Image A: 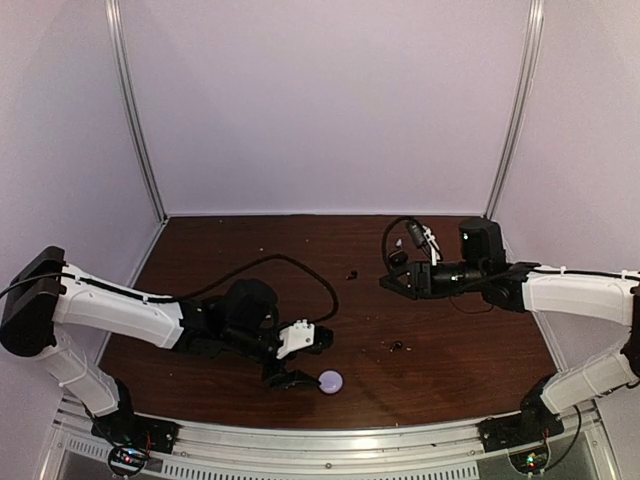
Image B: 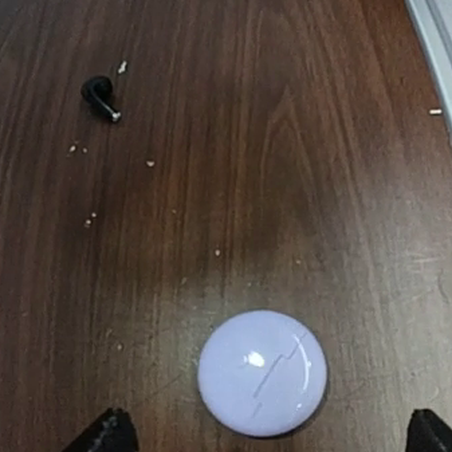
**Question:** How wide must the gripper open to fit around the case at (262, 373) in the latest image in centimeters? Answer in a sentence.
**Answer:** My estimate is 4.9 centimeters.

